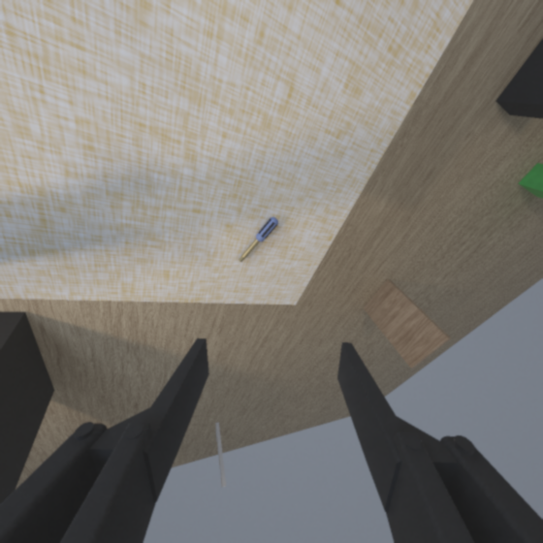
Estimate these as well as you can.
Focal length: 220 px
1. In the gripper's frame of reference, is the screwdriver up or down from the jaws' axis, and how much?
Up 0.029m
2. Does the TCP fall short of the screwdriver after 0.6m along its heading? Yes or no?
No
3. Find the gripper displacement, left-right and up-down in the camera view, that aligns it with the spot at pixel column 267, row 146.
Left 0.012m, then up 0.151m
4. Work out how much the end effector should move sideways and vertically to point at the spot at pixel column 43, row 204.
Left 0.270m, then up 0.079m
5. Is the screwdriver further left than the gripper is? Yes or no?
Yes
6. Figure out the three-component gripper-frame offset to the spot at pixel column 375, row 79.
Right 0.125m, then up 0.230m, then forward 0.240m
